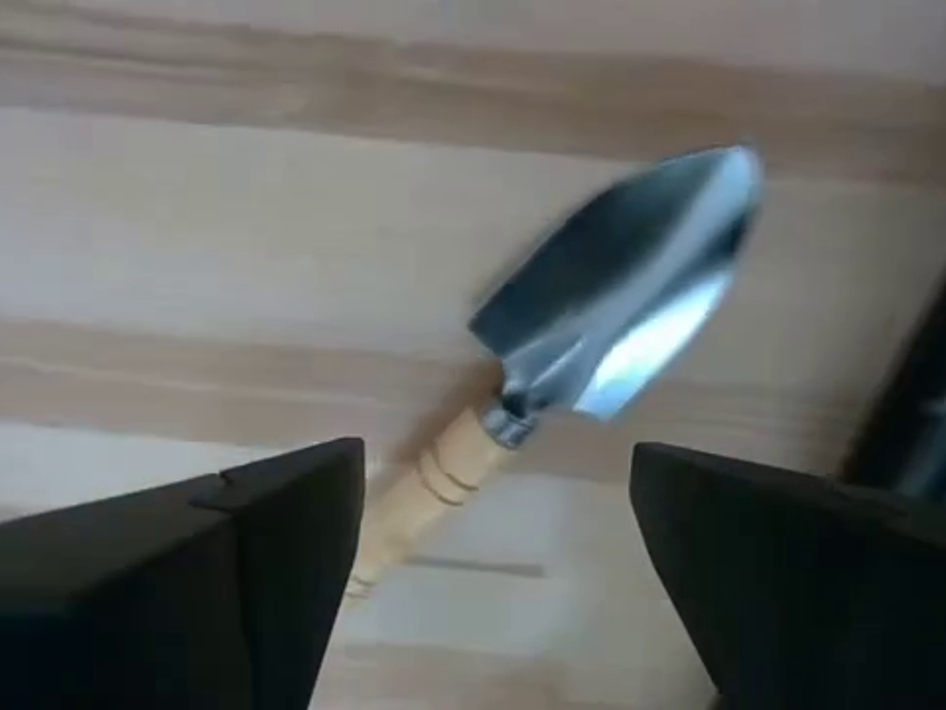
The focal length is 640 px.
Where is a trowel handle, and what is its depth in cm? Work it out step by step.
Pixel: (464, 454)
Endpoints: (391, 487), (430, 526)
Apparent span = √((430 - 391)² + (526 - 487)²) = 55 px
True span ≈ 1.6 cm
Distance from the camera = focal length × true span / apparent span = 640 × 1.6 / 55 = 18.6 cm
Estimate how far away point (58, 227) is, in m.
0.16
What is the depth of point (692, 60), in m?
0.13
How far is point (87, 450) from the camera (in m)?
0.20
